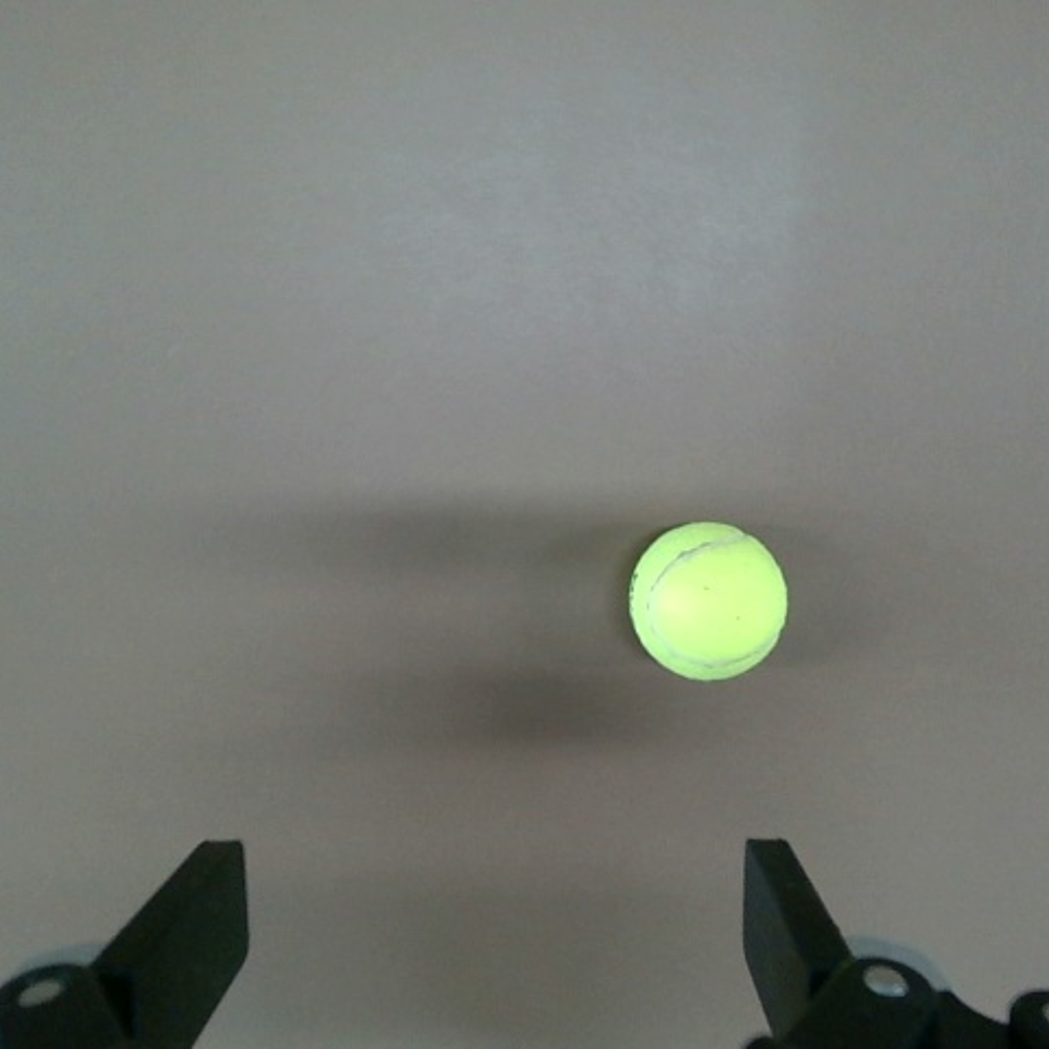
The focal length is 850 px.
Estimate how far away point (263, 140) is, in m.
0.358
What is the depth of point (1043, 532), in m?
0.393
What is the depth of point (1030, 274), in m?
0.369
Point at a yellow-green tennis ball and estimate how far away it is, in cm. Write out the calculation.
Pixel: (706, 584)
Endpoints: (652, 545), (763, 656)
Span in the image = √((763 - 652)² + (656 - 545)²) = 157 px
Actual span ≈ 6.6 cm
Distance from the camera = focal length · actual span / span in the image = 850 · 6.6 / 157 = 35.7 cm
